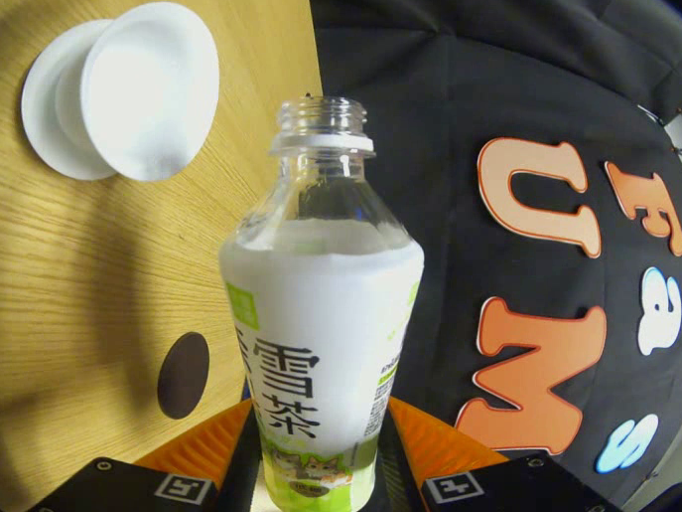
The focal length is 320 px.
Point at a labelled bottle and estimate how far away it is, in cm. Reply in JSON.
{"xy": [320, 253], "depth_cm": 6.8}
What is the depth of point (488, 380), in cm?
43.4
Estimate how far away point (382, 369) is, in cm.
8.4
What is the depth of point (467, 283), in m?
0.50
